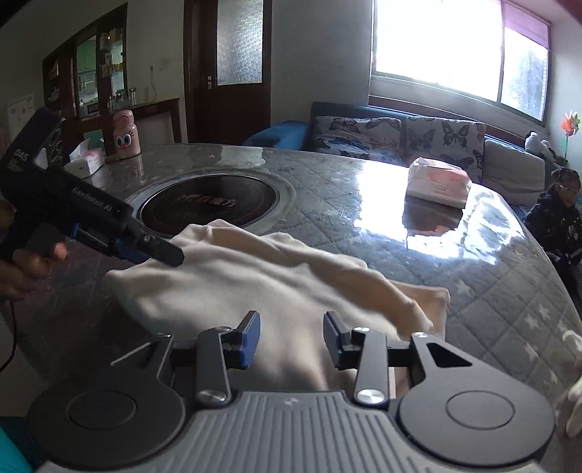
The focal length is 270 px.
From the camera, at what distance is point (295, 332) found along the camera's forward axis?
0.181m

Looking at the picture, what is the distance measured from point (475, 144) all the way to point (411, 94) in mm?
973

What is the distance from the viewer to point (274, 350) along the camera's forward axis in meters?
0.161

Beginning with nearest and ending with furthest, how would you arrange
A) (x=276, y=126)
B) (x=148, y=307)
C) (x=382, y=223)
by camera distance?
(x=148, y=307), (x=382, y=223), (x=276, y=126)

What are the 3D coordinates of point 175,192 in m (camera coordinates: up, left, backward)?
(0.110, 0.213, -0.461)

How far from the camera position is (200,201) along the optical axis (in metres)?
0.429

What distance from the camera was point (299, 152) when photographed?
25.78 inches

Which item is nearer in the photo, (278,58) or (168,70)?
(278,58)

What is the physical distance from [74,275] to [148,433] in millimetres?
331

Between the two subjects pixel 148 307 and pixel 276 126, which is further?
pixel 276 126

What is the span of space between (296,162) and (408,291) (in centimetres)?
44.1

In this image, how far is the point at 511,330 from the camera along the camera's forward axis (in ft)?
0.672

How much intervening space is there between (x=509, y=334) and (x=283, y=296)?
236 mm

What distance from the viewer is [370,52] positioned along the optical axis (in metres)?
1.571

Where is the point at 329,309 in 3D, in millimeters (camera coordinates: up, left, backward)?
(-42, -28, -193)

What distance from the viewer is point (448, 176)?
0.417 metres

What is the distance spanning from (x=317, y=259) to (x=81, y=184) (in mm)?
210

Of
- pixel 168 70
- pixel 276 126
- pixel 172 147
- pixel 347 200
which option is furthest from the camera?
pixel 168 70

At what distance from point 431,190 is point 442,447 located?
47.8 cm

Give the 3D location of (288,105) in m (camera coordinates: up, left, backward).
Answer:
(1.180, 0.016, -1.960)

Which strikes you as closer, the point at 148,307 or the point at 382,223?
the point at 148,307

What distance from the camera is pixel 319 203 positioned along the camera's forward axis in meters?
0.414

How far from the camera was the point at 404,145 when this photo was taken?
166.0cm
